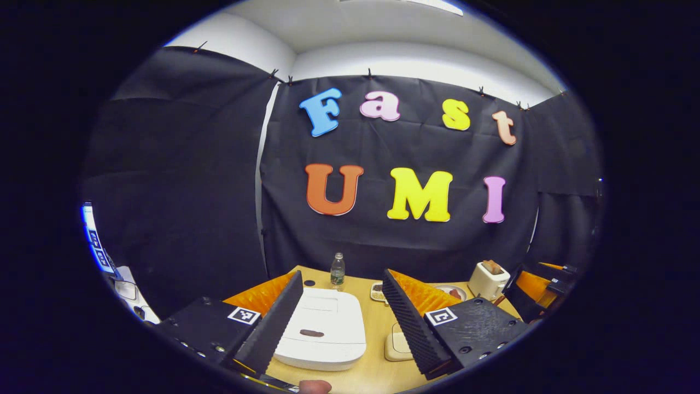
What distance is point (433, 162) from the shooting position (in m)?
0.803

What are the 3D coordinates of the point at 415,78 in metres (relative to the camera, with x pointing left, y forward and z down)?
(-0.412, 0.755, -0.827)

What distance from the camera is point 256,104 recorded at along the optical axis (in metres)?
0.784

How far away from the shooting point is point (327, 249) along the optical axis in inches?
35.57

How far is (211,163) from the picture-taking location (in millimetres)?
650

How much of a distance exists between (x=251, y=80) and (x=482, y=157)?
142.4 centimetres

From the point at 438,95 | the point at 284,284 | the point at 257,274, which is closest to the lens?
the point at 284,284

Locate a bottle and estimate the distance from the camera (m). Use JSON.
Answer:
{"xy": [337, 270], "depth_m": 0.627}

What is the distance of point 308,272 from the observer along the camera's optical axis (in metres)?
0.782

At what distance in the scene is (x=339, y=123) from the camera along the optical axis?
2.888ft

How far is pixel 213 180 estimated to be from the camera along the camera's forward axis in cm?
67.3

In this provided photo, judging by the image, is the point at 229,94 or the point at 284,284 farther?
the point at 229,94

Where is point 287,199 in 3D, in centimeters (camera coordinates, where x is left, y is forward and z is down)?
(34.2, 94.5, 0.3)

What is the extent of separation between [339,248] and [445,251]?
22.47 inches

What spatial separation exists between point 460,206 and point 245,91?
4.586ft

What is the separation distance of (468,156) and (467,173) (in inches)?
4.24

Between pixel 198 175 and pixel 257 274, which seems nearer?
pixel 198 175

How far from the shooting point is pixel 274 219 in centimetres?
97.0

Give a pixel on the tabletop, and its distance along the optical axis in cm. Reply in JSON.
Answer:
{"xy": [377, 329], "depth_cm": 41.2}
